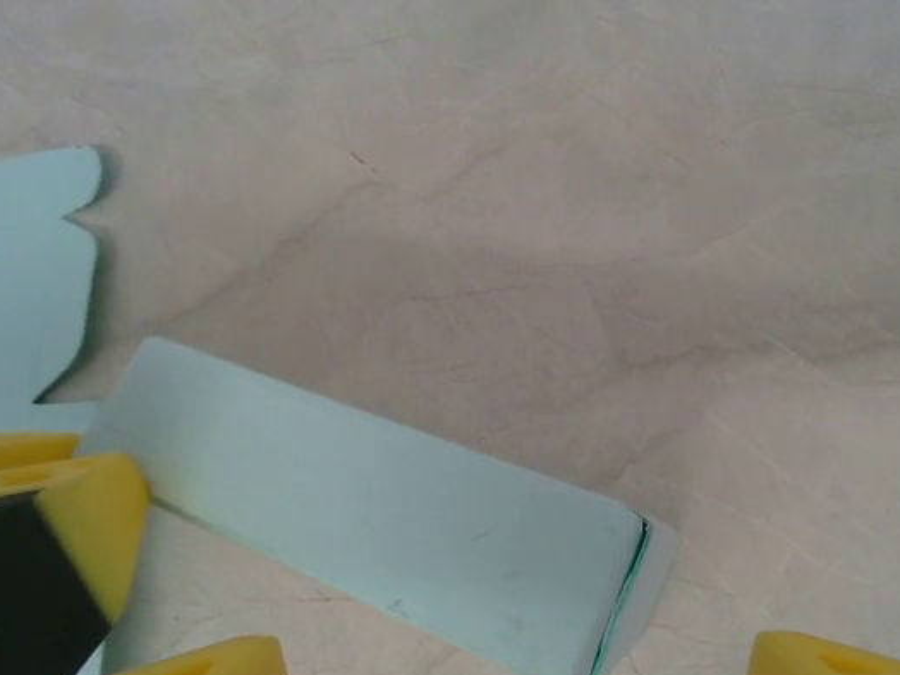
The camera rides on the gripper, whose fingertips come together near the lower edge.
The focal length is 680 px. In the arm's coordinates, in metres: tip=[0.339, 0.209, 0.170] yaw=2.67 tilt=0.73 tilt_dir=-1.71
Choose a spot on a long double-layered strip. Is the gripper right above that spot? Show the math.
Long double-layered strip: at (390, 514)
Going straight down, the gripper lands at: (584, 632)
Error right in the image ≈ -0.045 m
Error up in the image ≈ 0.026 m
Image right, in the arm's axes = (cos(yaw), sin(yaw)) = (cos(2.67), sin(2.67)) = (-0.891, 0.454)
Image up, in the arm's axes = (-sin(yaw), cos(yaw)) = (-0.454, -0.891)
Move = error right × image right + error up × image up = -0.045 × (-0.891, 0.454) + 0.026 × (-0.454, -0.891) = (0.028, -0.044) m
Goal = tip + move = (0.339, 0.209) + (0.028, -0.044) = (0.367, 0.165) m
Length of the move = √(0.028² + (-0.044)²) = 0.052 m
Lined up (within 0.02 m)? 0.052 ≥ 0.02, so no
